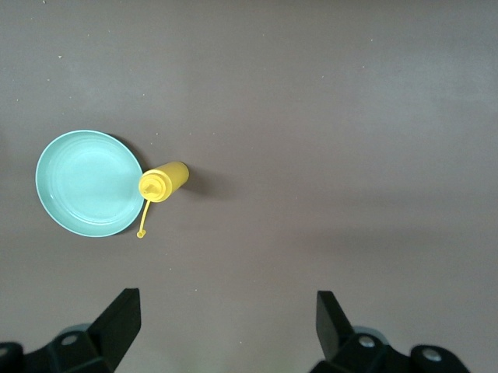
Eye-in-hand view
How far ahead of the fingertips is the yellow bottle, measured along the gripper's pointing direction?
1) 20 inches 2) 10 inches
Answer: 2
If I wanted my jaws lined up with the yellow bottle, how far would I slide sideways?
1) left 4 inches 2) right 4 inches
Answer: 1
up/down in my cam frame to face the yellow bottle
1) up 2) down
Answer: 1
